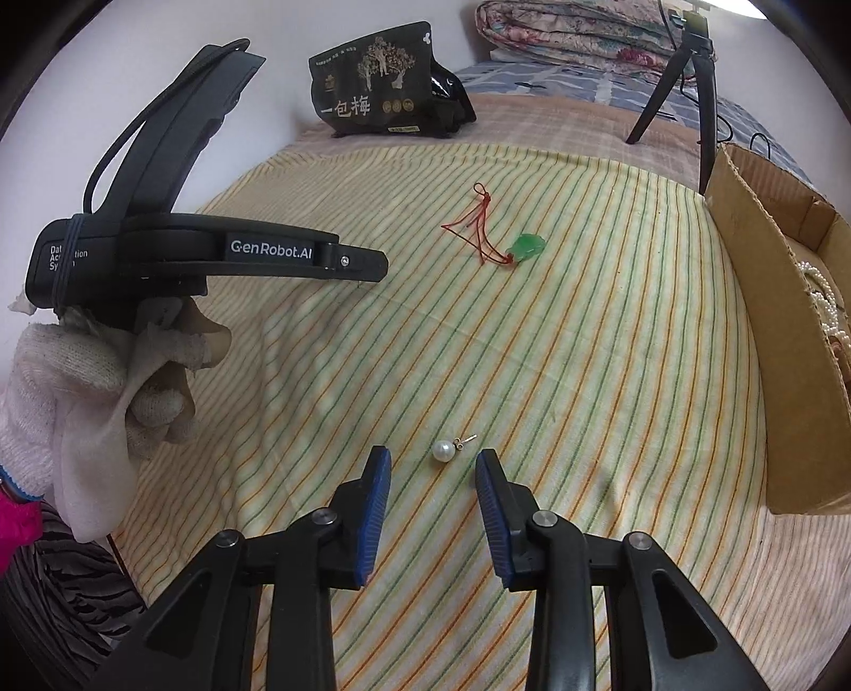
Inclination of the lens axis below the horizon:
54 degrees
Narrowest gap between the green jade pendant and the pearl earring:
10.3 centimeters
